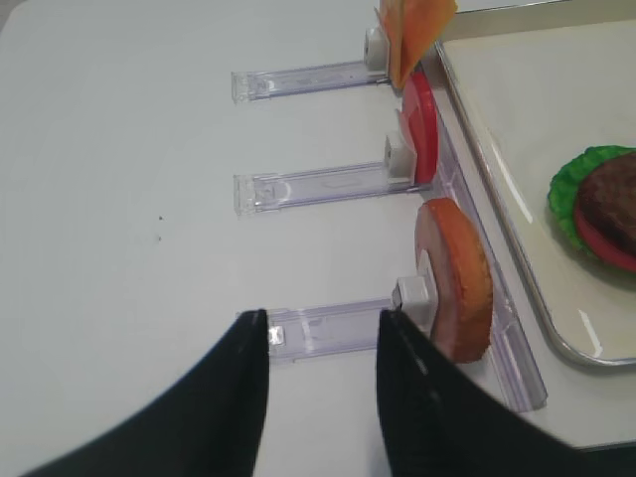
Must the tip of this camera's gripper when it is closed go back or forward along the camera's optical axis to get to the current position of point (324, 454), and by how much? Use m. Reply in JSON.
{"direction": "forward", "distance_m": 0.166}

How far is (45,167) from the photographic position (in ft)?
1.455

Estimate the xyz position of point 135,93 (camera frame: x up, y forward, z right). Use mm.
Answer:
(124, 497, -186)

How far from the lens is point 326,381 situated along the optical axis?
0.312 metres

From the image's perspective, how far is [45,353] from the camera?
338 millimetres

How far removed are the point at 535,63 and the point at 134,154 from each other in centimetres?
38.8

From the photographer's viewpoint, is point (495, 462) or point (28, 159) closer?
point (495, 462)

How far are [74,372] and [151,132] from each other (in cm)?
22.6

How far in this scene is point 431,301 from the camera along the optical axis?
0.284 m

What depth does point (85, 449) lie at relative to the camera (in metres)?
0.063

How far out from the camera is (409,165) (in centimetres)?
37.8

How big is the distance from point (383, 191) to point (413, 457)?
0.323m

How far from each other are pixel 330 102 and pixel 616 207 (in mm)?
256

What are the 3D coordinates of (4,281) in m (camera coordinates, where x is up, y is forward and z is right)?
(-0.050, 0.375, -0.240)

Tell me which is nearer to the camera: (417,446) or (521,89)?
(417,446)

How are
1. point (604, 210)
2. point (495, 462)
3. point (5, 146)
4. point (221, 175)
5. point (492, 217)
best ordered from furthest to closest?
1. point (5, 146)
2. point (221, 175)
3. point (492, 217)
4. point (604, 210)
5. point (495, 462)

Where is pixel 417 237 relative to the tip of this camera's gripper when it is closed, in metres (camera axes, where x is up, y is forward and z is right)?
(0.015, 0.193, 0.063)

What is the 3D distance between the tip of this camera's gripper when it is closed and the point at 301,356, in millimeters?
212

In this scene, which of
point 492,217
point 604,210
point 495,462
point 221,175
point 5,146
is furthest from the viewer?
point 5,146

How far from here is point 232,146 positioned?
0.442 m

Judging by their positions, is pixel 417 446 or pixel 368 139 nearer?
pixel 417 446

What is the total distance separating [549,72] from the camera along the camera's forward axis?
1.518 ft

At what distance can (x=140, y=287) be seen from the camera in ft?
1.187

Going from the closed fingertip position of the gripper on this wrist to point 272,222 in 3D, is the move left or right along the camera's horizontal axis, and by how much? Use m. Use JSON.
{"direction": "left", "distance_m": 0.038}

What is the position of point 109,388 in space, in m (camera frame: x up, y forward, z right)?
(-0.112, 0.319, -0.136)

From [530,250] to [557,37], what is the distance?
0.852ft

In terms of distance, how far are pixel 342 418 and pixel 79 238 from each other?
25.0cm
